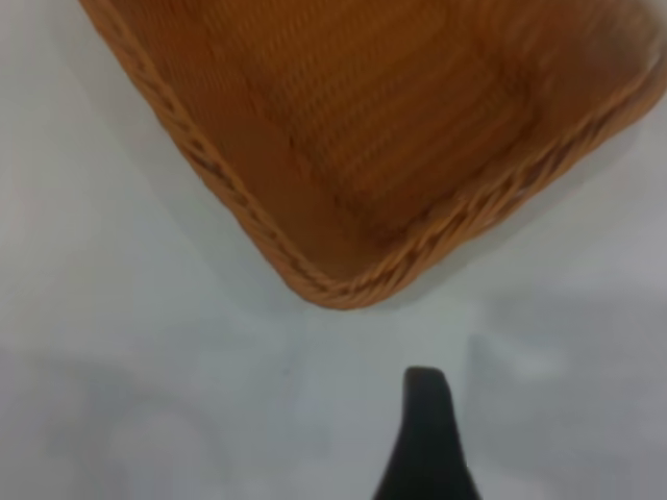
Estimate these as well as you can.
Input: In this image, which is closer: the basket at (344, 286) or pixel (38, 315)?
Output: the basket at (344, 286)
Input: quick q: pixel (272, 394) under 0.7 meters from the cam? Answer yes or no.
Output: yes
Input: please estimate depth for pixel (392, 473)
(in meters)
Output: approximately 0.090 meters
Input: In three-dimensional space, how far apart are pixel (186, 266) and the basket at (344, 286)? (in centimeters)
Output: approximately 15.2 centimeters
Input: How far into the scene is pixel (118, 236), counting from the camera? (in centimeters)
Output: approximately 39.8 centimeters
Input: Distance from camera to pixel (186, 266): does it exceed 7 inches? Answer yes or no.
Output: yes
